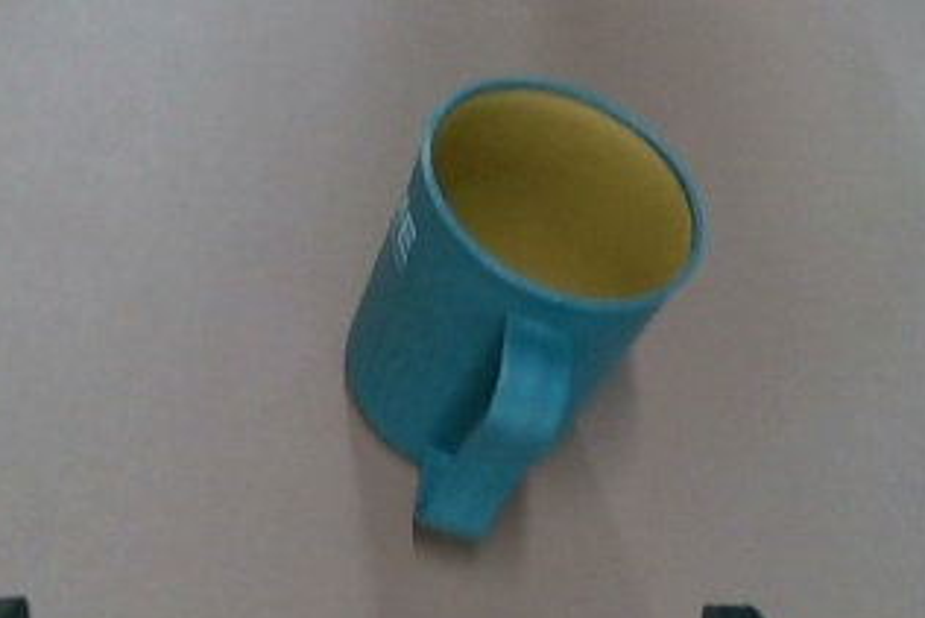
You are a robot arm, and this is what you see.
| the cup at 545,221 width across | 6.9 centimetres |
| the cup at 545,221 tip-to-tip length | 11.8 centimetres |
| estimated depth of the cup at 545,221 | 34.0 centimetres |
